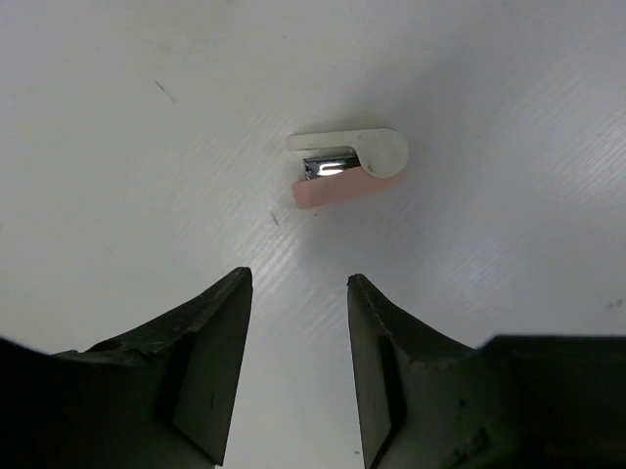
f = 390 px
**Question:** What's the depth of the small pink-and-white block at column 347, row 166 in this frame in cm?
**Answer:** 20.8 cm

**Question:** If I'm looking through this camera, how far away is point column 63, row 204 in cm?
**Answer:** 25.1 cm

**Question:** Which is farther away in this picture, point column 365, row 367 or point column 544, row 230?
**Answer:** point column 544, row 230

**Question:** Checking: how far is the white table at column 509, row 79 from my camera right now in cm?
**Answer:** 21.0 cm

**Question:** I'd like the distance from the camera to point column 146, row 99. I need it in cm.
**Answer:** 23.2 cm

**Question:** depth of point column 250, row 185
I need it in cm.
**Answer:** 23.6 cm

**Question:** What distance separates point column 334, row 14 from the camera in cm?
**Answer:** 21.3 cm

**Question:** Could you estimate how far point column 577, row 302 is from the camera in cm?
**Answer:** 22.9 cm

